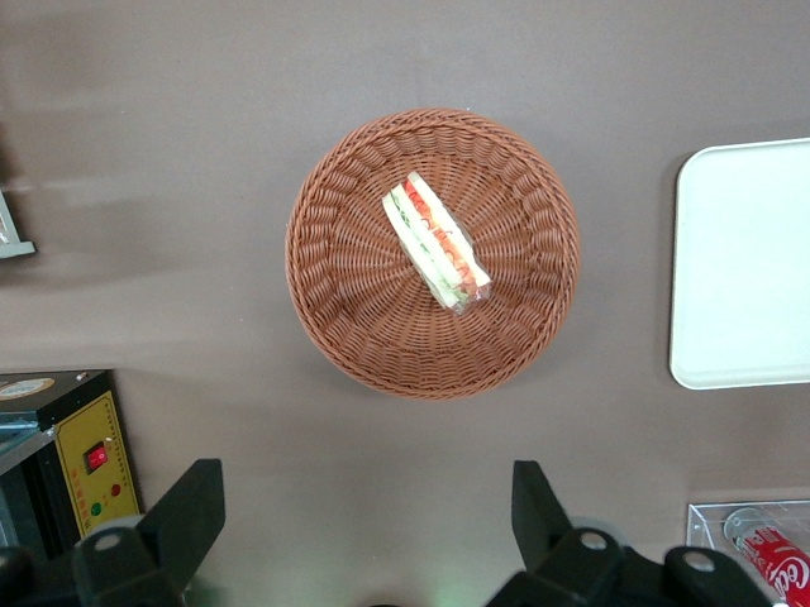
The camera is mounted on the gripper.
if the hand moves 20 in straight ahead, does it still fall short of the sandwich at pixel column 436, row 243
No

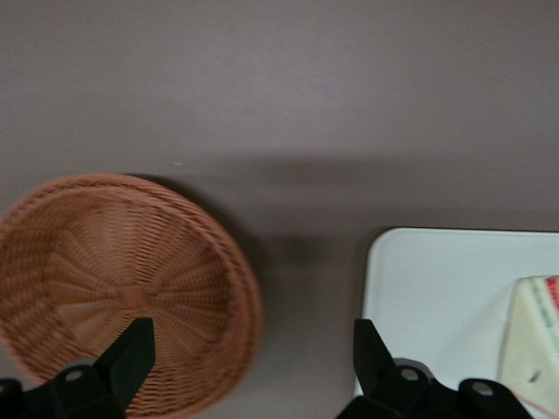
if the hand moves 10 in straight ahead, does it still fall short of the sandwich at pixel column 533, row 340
No

